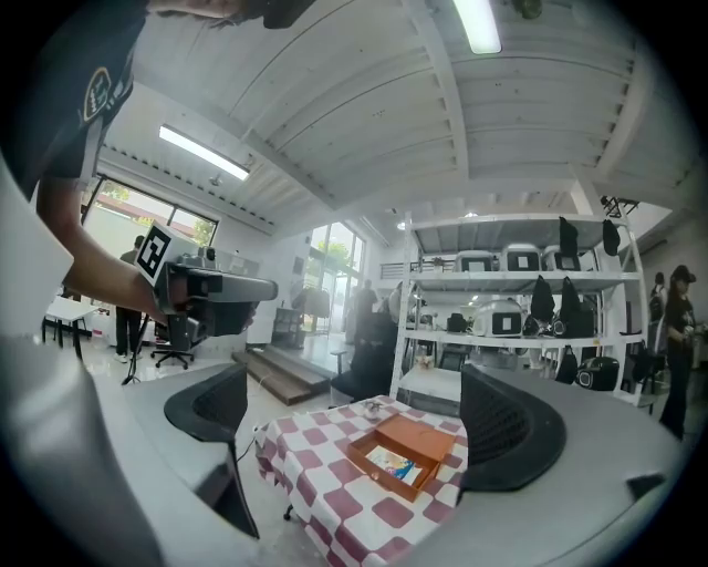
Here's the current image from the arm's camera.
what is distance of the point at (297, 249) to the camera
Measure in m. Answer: 4.22
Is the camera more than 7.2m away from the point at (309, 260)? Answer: Nope.
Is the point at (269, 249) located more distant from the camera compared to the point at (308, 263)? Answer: Nope.
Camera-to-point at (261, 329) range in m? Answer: 3.04
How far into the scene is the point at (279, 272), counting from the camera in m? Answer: 3.77
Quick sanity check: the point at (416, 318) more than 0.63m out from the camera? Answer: Yep.
